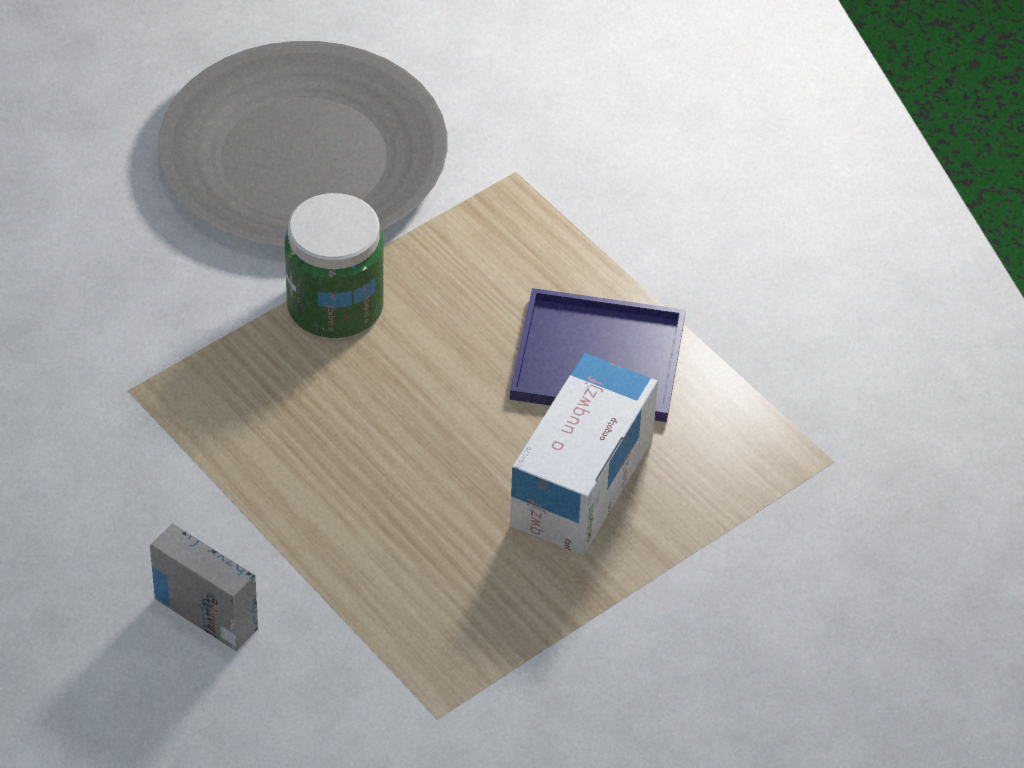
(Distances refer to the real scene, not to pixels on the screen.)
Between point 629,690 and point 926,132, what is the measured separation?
58.24 inches

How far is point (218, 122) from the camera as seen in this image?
286.9 cm

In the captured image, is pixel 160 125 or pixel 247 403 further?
pixel 160 125

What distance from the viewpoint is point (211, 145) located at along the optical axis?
112.28 inches

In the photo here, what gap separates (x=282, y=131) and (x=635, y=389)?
18.55 inches

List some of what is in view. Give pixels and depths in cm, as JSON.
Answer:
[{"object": "jar", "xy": [334, 266], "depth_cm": 264.8}, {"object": "plate", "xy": [300, 136], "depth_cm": 286.6}]

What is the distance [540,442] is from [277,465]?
227 millimetres

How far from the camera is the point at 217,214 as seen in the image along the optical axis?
2.784 m

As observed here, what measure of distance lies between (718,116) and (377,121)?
306 mm

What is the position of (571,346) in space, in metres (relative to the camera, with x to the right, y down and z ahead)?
(0.050, -0.032, 2.716)

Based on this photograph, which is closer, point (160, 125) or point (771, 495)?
point (771, 495)

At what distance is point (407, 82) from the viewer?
113.79 inches

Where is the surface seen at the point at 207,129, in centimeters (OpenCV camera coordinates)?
(-27.0, -22.5, 286.1)

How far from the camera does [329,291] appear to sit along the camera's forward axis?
8.748 ft

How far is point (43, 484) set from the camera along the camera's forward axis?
2.609m

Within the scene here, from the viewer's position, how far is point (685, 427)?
8.748 feet

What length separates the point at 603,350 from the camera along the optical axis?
271.4cm
